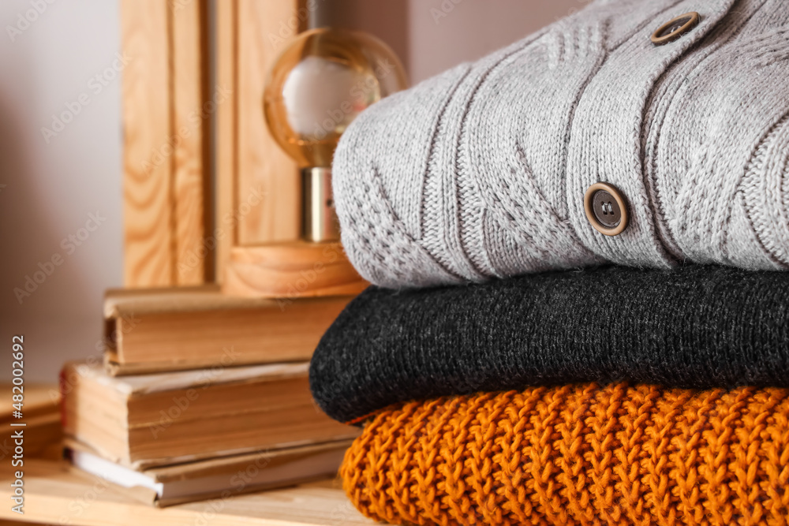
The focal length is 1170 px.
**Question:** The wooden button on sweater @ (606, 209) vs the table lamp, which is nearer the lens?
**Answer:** the wooden button on sweater

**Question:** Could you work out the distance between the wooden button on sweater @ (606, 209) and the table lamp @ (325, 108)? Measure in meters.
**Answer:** 0.276 meters

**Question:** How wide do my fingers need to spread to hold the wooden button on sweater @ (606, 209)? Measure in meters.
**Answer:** 0.025 meters

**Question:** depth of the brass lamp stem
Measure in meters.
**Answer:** 0.765 meters

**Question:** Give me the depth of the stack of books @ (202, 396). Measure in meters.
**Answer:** 0.695 meters

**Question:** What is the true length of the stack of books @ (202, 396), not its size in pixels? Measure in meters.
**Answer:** 0.178 meters

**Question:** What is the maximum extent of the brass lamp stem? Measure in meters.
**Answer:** 0.048 meters

